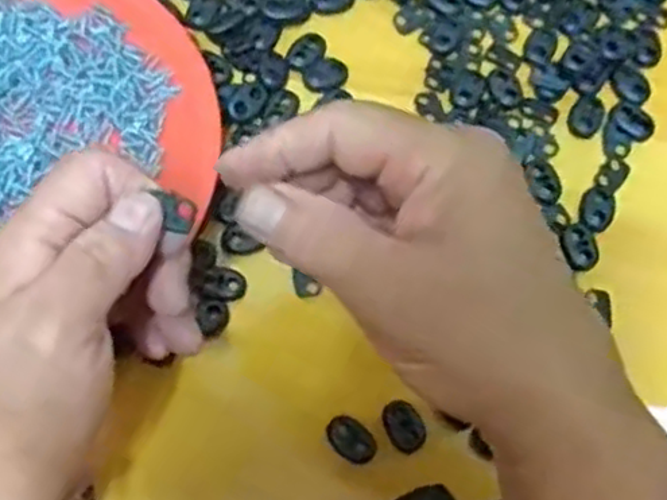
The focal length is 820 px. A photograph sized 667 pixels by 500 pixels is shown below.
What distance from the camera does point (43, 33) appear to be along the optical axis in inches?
15.09

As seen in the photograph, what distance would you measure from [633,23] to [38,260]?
31.9 centimetres

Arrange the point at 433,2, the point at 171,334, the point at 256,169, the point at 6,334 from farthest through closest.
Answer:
1. the point at 433,2
2. the point at 171,334
3. the point at 256,169
4. the point at 6,334

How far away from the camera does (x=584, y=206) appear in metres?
0.397

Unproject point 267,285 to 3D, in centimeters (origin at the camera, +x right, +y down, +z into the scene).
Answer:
(-3.1, 1.6, 36.4)

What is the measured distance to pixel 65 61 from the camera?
1.256ft

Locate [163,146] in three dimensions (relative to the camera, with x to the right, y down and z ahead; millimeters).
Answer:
(-78, -47, 369)

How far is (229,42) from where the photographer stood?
401mm

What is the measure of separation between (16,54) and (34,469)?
0.220 m

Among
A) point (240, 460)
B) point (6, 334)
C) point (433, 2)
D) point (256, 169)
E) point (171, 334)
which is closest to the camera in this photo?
point (6, 334)

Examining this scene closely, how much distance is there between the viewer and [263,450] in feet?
1.108

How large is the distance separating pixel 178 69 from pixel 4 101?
8.3cm

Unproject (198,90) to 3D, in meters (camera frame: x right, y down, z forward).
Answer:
(-0.062, -0.071, 0.369)

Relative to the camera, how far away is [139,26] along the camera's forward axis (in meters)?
0.384

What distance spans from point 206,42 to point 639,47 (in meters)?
0.204

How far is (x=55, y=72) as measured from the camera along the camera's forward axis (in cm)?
38.0

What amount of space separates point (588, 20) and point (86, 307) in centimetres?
29.8

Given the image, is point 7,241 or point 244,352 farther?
point 244,352

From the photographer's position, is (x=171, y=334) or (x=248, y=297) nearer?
(x=171, y=334)

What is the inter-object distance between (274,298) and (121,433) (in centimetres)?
8.8

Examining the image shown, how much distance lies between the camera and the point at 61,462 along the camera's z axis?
0.796ft

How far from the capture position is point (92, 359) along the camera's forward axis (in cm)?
23.6

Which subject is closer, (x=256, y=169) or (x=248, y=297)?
(x=256, y=169)
